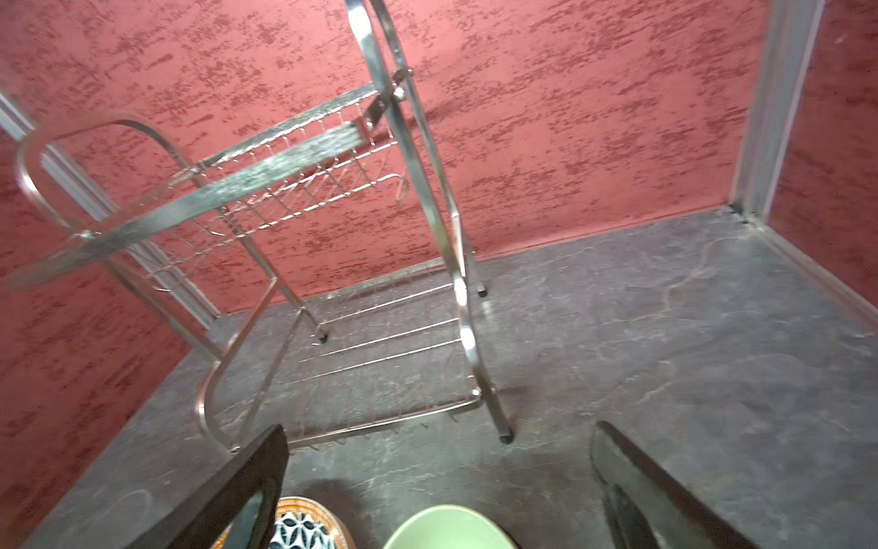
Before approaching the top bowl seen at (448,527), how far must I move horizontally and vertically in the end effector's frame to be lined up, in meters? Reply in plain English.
The in-plane displacement from the gripper axis to the top bowl seen at (448,527) amounts to 0.012 meters right and 0.163 meters down.
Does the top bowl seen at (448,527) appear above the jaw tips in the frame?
No.
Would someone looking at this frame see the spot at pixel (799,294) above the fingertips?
Yes.
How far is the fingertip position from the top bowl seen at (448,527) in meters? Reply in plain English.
Right now, the top bowl seen at (448,527) is 0.172 meters from the gripper tips.
